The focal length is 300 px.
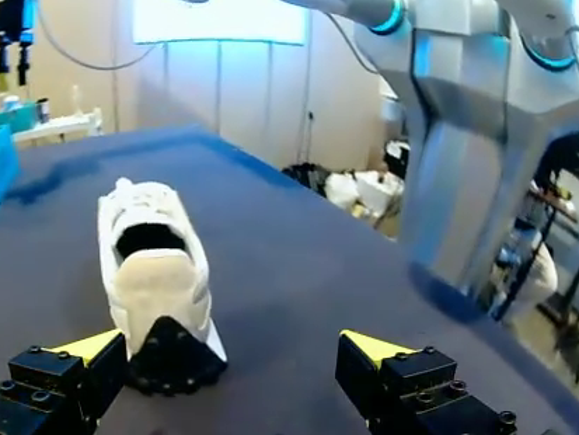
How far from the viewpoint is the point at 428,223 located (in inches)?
28.11

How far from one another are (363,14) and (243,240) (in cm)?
52.6

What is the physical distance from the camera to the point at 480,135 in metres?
0.525

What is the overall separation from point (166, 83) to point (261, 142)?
0.957m

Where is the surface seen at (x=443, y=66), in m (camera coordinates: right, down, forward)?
(0.307, -0.280, 0.458)

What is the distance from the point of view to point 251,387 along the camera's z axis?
216 mm

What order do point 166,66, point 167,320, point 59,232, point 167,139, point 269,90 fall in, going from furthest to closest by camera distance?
point 269,90
point 166,66
point 167,139
point 59,232
point 167,320

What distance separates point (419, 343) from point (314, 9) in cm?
58.1

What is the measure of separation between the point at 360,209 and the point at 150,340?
2.455 metres

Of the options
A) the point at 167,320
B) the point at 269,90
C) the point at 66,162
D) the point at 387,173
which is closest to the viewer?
the point at 167,320

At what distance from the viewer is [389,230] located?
226.1 cm

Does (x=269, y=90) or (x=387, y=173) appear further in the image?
(x=387, y=173)

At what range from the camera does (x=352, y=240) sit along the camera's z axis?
45.9 centimetres

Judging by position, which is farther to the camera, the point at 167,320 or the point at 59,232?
the point at 59,232

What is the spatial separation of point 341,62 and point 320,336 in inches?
105.22

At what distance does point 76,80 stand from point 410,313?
97.56 inches

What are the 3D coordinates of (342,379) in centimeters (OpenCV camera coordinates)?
(2.4, 6.5, 10.6)

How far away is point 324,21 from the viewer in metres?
2.181

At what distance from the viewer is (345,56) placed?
7.921ft

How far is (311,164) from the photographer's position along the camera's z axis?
2.699m

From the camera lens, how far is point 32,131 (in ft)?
3.981

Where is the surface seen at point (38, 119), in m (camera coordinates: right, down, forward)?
(-1.549, -0.648, 1.301)

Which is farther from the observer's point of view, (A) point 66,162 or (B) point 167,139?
(B) point 167,139
